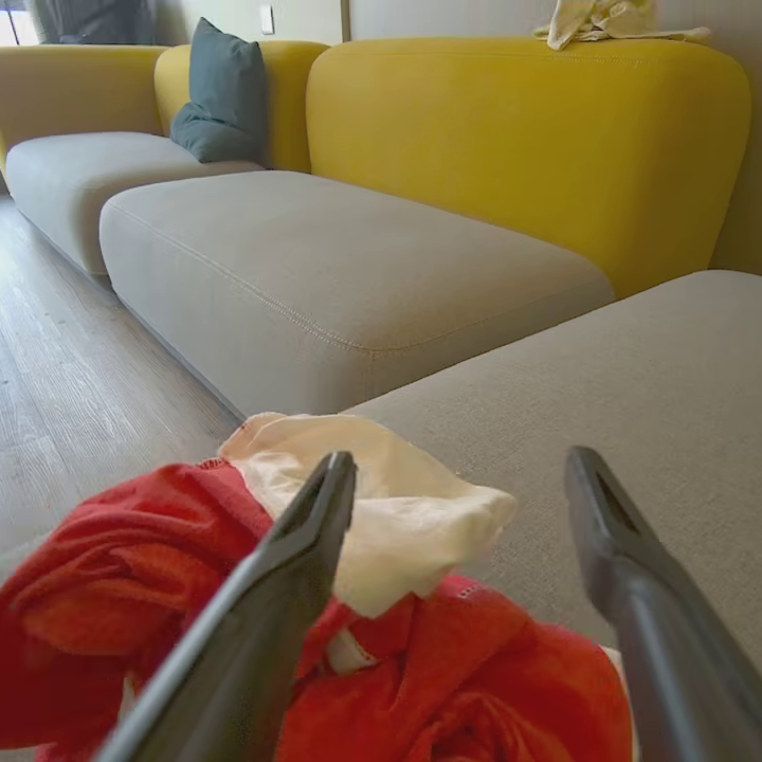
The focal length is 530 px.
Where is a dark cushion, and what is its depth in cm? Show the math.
Pixel: (218, 128)
Edge pixels: (213, 161), (242, 41)
Span in pixels = √((242 − 213)² + (161 − 41)²) = 123 px
Real span ≈ 32.6 cm
Distance from the camera = focal length × real span ÷ span in pixels = 530 × 32.6 ÷ 123 = 140.5 cm
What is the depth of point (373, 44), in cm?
123.4
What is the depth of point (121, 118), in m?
2.08
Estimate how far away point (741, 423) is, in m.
0.43
